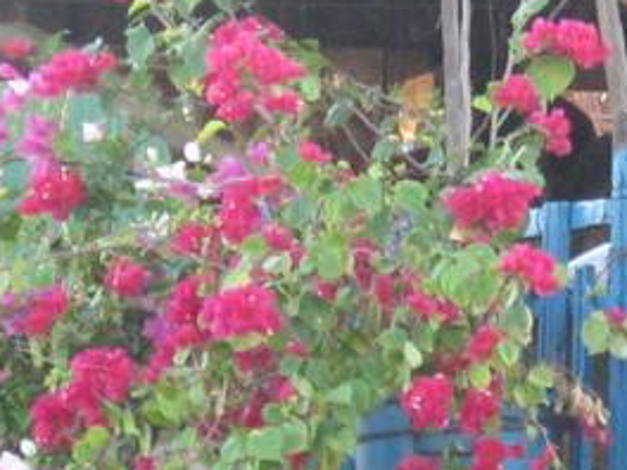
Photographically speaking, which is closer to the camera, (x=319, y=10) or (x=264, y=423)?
(x=264, y=423)

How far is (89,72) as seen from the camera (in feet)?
37.9

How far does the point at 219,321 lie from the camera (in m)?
10.4

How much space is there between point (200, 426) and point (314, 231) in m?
0.44

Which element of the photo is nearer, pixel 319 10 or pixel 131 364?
pixel 131 364

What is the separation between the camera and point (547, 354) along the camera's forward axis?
40.7 ft

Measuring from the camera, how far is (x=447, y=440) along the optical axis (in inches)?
449

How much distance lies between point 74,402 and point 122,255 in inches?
22.1

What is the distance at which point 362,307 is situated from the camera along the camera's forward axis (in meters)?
10.9

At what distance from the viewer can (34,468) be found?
11.6 m

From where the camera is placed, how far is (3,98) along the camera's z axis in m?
12.0

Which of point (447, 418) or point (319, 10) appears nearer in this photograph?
point (447, 418)

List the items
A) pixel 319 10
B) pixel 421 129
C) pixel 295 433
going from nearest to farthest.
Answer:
1. pixel 295 433
2. pixel 421 129
3. pixel 319 10

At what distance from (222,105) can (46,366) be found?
4.73 feet

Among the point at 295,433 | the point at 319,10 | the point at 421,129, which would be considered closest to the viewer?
the point at 295,433

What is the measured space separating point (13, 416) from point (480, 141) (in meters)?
1.31

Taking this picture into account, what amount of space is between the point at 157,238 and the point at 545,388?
888 mm

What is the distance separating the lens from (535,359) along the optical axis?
40.1 feet

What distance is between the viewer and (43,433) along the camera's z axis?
1128 centimetres

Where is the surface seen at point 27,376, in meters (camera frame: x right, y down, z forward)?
(-0.60, 0.30, 12.37)

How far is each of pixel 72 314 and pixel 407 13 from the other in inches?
352

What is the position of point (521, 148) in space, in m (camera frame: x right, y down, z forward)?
(0.40, -0.17, 11.34)

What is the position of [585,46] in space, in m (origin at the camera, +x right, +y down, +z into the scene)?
(0.52, -0.36, 11.36)
